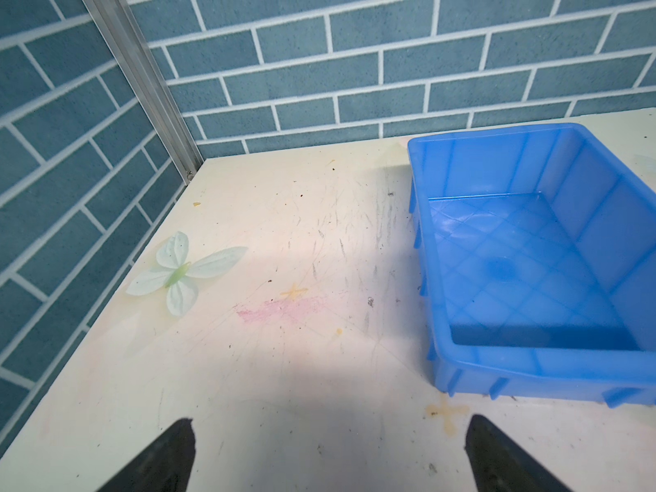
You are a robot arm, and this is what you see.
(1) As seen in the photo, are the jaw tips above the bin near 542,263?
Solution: No.
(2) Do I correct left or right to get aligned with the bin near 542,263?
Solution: Right.
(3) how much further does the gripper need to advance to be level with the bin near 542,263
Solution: 12.5 centimetres.
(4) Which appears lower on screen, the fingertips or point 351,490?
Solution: Point 351,490.
